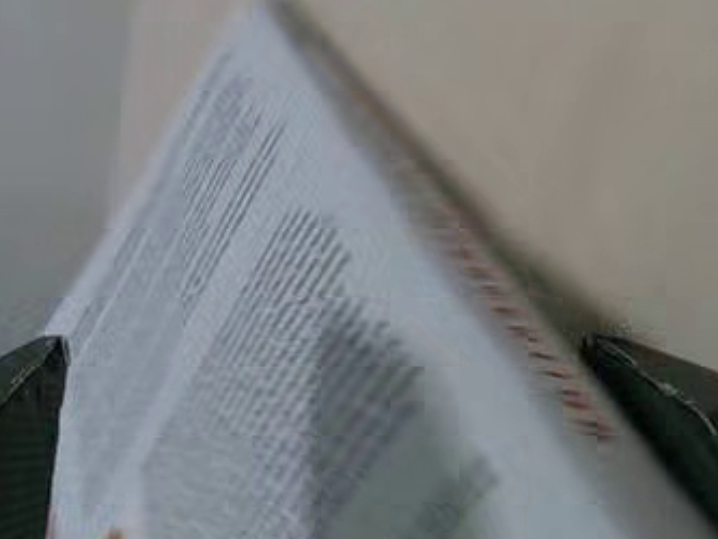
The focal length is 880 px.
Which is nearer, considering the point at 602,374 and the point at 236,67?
the point at 602,374

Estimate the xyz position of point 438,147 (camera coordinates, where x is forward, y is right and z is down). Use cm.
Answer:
(15.0, 1.3, -2.1)

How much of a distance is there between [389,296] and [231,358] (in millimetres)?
54

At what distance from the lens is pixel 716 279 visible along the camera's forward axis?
0.327 feet

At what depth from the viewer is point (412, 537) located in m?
0.095

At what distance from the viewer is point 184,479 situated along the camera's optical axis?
0.163 metres

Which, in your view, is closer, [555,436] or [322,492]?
[555,436]

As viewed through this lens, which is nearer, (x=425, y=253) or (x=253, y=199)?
(x=425, y=253)

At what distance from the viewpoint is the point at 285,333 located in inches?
5.39

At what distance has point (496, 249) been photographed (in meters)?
0.129

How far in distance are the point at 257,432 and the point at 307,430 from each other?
21mm

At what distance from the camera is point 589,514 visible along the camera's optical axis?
81 mm

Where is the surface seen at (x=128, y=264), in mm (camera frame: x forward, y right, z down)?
(230, -62, -1)

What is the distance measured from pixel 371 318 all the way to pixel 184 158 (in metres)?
0.107

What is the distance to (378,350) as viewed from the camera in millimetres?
111

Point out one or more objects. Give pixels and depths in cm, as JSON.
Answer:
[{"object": "book", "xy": [296, 477], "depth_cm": 12.4}]

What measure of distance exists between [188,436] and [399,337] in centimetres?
7.4

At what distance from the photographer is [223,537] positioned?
0.142m
